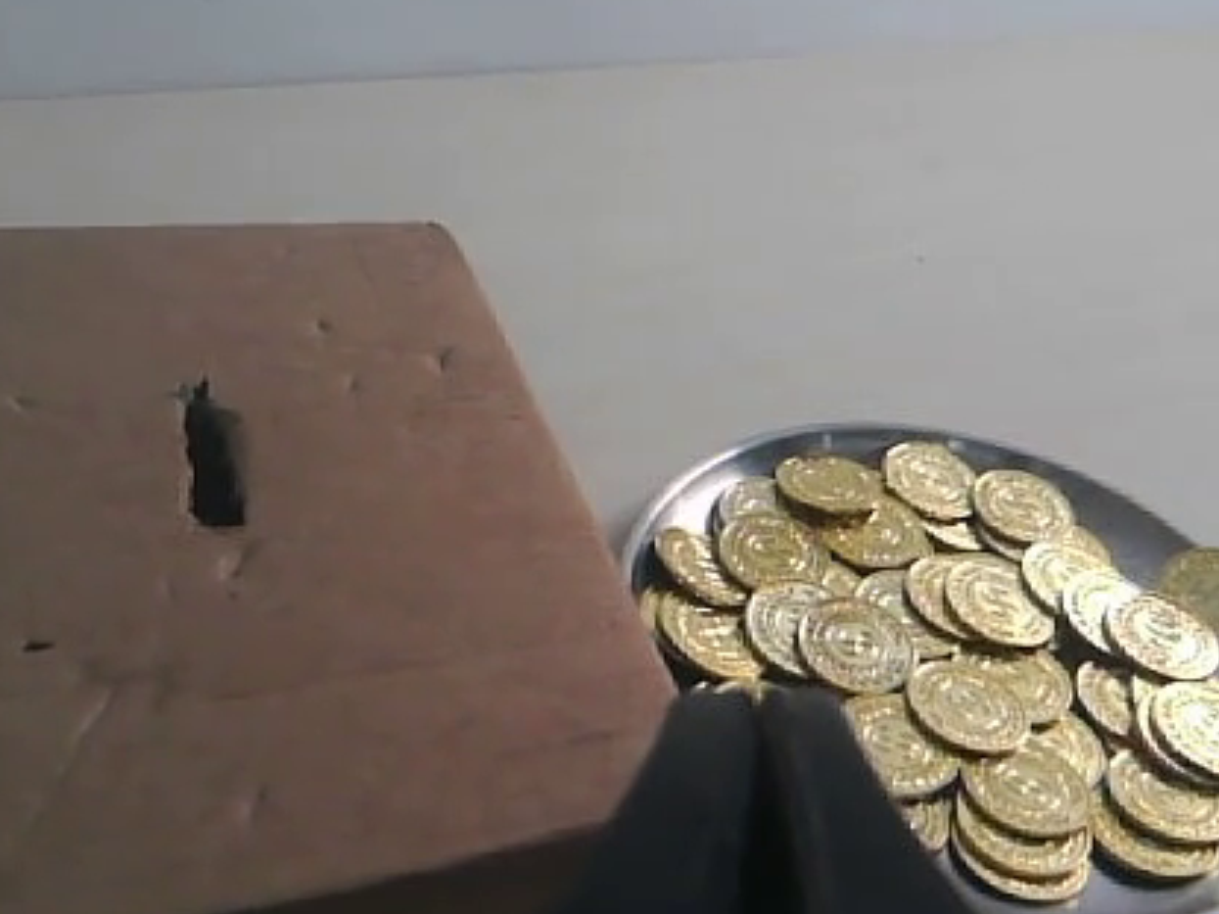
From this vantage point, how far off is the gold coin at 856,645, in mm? Approximately 407 mm.
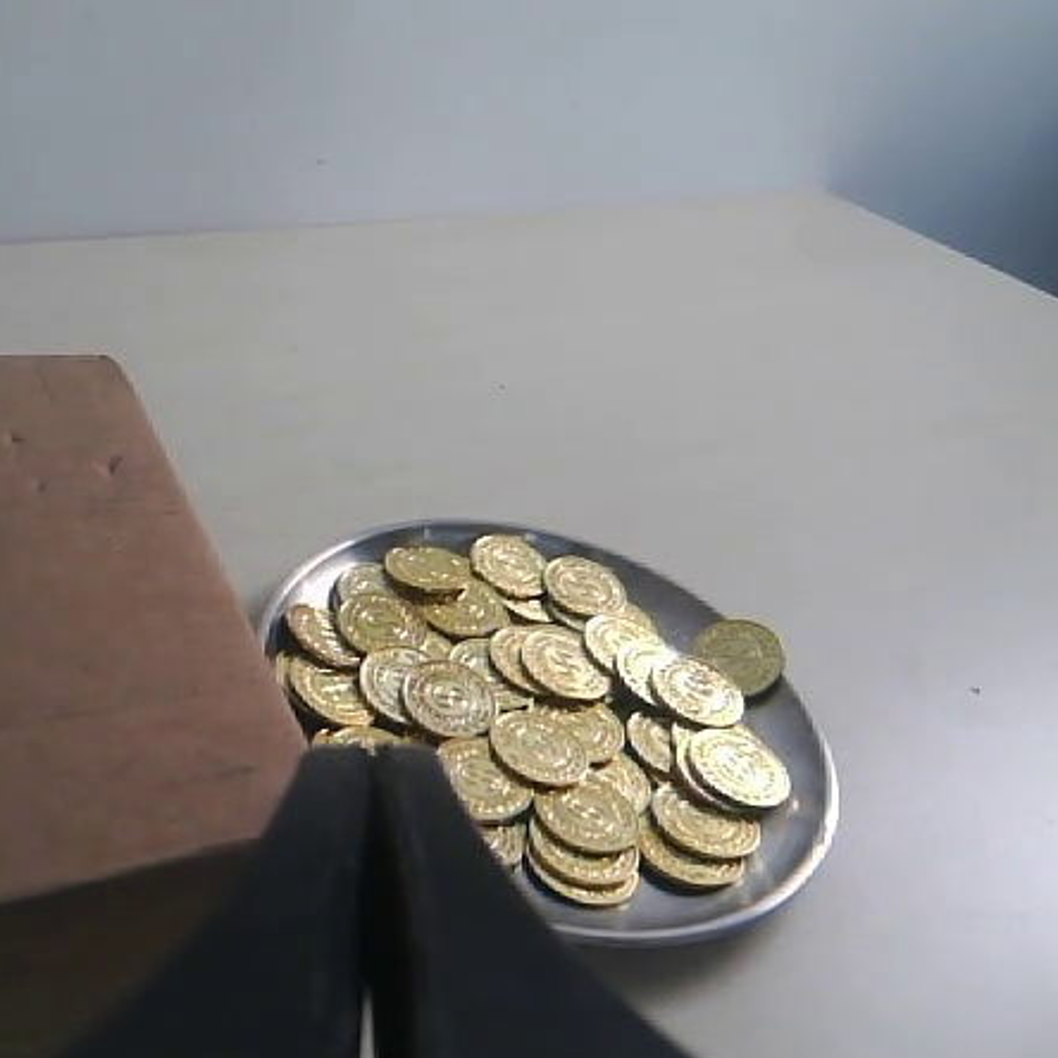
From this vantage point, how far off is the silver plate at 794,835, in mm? Approximately 383 mm.
